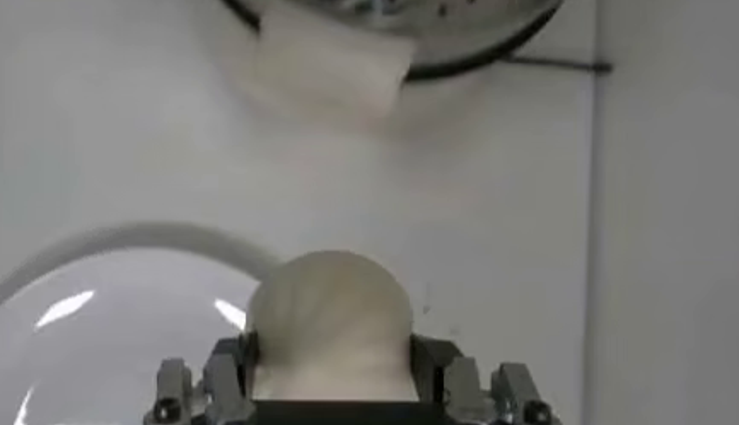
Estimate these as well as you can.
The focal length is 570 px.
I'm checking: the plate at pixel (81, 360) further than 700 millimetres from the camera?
No.
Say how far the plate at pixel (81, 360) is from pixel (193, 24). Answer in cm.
30.2 centimetres.
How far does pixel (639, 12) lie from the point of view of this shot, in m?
0.538 metres.
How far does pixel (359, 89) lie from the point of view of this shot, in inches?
12.3 inches.
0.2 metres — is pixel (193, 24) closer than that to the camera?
No.
